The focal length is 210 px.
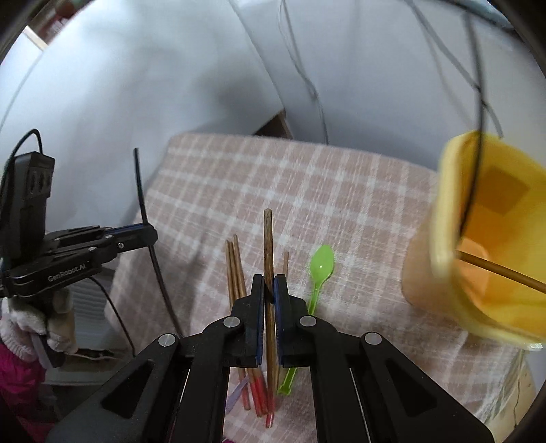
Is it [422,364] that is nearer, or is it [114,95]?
[422,364]

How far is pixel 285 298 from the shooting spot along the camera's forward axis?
0.09 meters

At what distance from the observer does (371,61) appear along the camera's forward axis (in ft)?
0.62

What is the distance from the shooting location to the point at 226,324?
0.244 ft

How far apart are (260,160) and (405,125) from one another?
0.753ft

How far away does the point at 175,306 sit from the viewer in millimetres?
255

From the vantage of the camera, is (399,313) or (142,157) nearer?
(399,313)

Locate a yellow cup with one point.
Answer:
(484, 238)

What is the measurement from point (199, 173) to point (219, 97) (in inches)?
7.73

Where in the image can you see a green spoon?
[320,269]

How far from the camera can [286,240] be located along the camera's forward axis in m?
0.23

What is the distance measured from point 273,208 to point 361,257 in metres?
0.12

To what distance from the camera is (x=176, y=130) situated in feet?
1.22

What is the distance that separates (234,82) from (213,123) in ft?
0.34

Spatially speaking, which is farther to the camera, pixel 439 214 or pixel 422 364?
pixel 422 364

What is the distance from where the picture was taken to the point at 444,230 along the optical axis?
6.9 cm

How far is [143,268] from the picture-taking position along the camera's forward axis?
0.30 meters

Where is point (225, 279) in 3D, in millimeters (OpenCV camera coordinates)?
(-52, 65, 244)

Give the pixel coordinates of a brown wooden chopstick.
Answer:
(268, 245)

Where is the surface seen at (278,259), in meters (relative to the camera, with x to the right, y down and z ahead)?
(0.010, 0.037, 0.230)
